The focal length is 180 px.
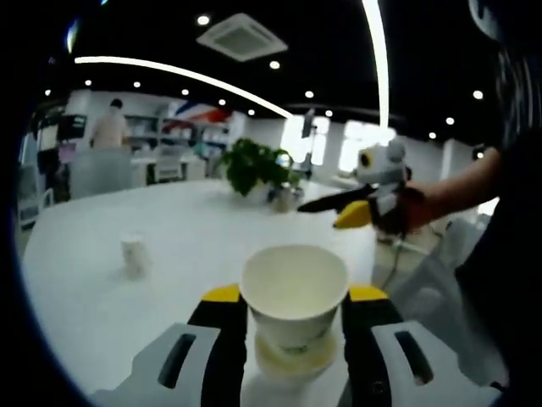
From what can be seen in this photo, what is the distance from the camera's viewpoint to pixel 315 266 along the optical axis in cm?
11.0

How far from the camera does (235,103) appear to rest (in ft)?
17.397

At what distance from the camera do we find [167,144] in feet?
12.783

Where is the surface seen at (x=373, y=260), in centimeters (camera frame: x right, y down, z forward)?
(26.0, 15.9, 49.5)

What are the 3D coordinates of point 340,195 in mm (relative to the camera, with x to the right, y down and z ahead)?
(96, -25, 326)

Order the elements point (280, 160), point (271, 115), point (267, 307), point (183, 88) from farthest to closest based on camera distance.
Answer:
point (271, 115) > point (183, 88) > point (280, 160) > point (267, 307)

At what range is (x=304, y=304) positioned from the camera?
0.262 ft

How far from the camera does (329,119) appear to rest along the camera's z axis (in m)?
5.115

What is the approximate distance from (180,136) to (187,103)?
1049 mm

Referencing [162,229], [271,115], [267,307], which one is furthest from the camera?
[271,115]

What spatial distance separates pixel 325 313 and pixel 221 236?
476 mm

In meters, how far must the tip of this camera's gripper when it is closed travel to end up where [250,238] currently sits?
0.414

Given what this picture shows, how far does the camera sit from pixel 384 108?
9.818 feet

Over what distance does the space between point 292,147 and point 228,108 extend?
8.912 feet

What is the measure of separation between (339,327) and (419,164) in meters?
5.530

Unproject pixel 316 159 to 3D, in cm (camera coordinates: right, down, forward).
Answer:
(85.1, -153.7, 548.6)

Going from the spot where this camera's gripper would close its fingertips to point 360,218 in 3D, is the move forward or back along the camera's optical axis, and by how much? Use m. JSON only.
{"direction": "forward", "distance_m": 0.090}

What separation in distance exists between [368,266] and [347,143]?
523.9cm

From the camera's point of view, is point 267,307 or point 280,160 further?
point 280,160

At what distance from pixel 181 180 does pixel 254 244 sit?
8.891 ft

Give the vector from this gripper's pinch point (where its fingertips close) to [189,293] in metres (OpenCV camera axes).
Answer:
(-0.177, 0.102, 0.137)

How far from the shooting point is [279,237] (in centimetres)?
55.5

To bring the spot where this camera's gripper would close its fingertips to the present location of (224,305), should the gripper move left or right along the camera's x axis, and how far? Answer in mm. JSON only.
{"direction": "left", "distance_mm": 32}

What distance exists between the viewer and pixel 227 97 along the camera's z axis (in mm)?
4895

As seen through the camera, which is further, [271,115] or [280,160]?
[271,115]

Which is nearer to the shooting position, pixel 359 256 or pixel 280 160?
pixel 359 256

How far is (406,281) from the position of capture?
0.249 metres
